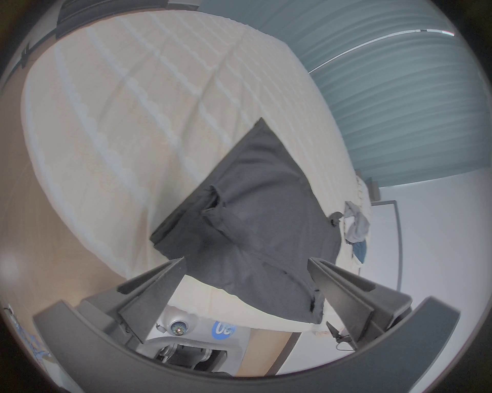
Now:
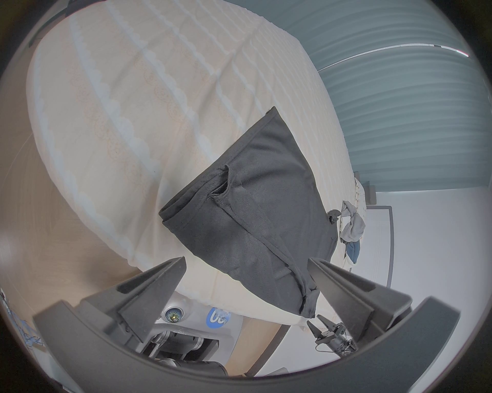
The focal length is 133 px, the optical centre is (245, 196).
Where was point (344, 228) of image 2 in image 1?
[349, 229]
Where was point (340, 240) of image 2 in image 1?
[345, 242]
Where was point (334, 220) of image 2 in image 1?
[336, 223]
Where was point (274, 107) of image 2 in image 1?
[261, 119]
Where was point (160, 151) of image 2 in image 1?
[147, 178]
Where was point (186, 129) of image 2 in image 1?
[171, 154]
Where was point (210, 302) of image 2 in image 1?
[208, 315]
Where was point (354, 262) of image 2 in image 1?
[362, 261]
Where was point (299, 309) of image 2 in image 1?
[307, 316]
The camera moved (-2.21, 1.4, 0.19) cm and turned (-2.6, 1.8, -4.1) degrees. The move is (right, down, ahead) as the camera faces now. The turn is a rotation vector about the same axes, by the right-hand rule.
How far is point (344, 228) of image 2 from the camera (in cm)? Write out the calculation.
In image 1: (349, 229)
Lens distortion: too large to triangulate
Depth: about 59.1 cm
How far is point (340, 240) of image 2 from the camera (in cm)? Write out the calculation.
In image 1: (345, 242)
Lens distortion: too large to triangulate
Depth: about 64.4 cm
